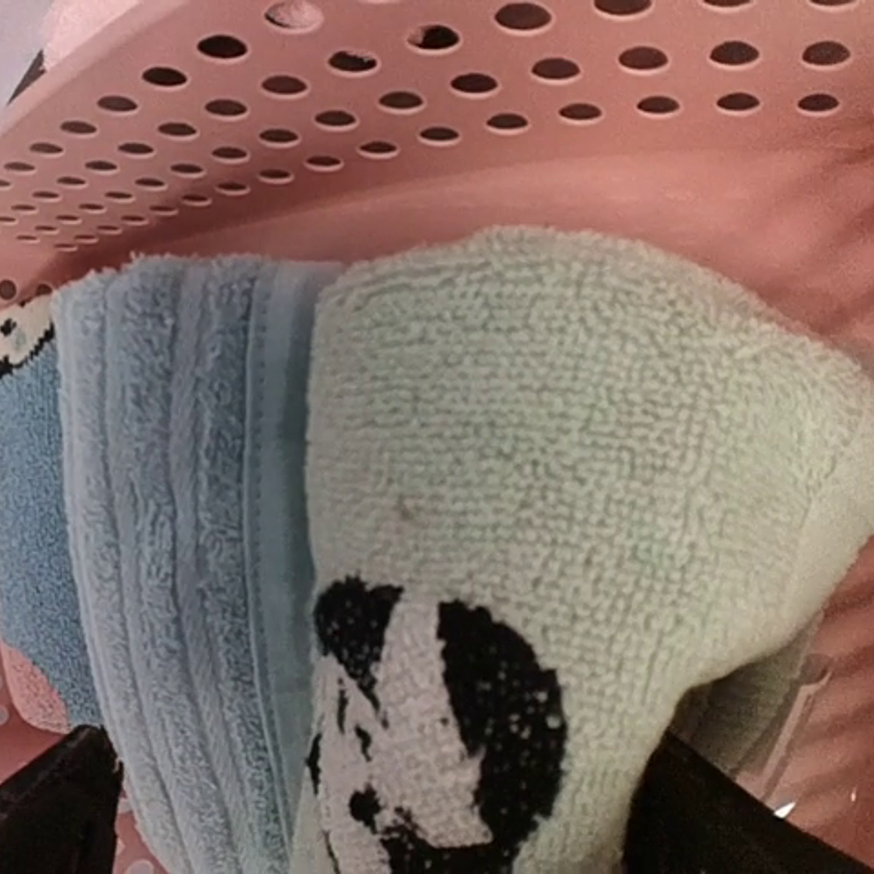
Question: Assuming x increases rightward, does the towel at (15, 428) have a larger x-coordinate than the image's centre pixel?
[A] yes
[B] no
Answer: [B]

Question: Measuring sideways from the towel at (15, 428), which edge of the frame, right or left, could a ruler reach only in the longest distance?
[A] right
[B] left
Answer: [A]

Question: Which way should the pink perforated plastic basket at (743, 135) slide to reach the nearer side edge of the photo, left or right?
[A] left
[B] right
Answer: [B]

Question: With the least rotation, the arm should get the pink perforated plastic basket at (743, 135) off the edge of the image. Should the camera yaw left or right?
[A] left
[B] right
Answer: [A]

